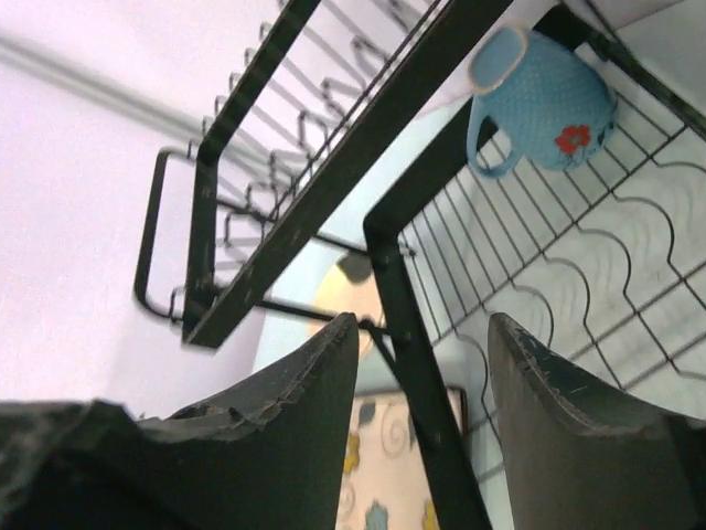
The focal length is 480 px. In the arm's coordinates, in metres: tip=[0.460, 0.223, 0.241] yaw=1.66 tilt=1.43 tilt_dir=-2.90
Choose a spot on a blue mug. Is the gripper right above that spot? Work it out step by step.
Blue mug: at (544, 96)
Going straight down, the gripper lands at: (687, 409)
Gap right in the image ≈ -0.015 m
Gap up in the image ≈ 0.209 m
Image right, in the arm's axes = (cos(yaw), sin(yaw)) = (cos(1.66), sin(1.66)) = (-0.089, 0.996)
Image up, in the arm's axes = (-sin(yaw), cos(yaw)) = (-0.996, -0.089)
Move = gap right × image right + gap up × image up = -0.015 × (-0.089, 0.996) + 0.209 × (-0.996, -0.089) = (-0.207, -0.034) m
Goal = tip + move = (0.460, 0.223) + (-0.207, -0.034) = (0.253, 0.189) m
Distance to move = √((-0.207)² + (-0.034)²) = 0.210 m
Lined up (within 0.02 m)? 0.210 ≥ 0.02, so no
